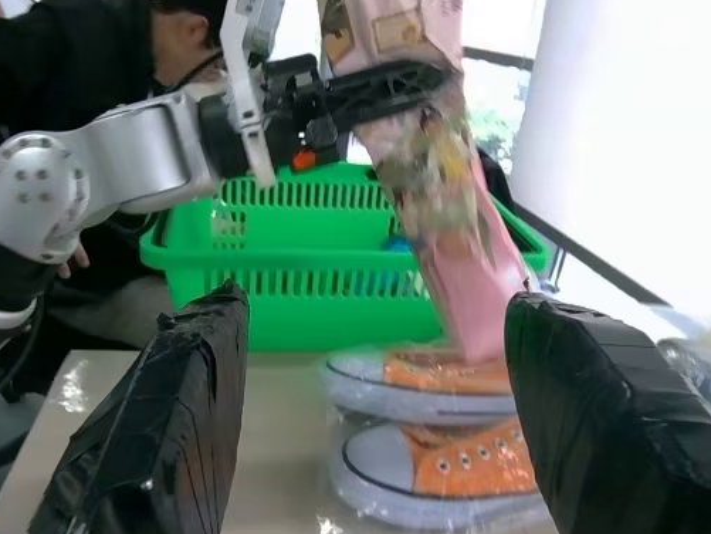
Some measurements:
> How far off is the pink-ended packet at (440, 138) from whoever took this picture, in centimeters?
31.9 cm.
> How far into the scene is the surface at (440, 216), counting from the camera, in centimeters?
33.5 cm.
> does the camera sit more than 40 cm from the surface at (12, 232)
No.
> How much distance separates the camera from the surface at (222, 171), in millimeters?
314 mm.
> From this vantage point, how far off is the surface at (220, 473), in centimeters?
7.7 cm.
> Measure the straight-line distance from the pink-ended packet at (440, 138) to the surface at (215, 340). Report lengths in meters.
0.265 m.
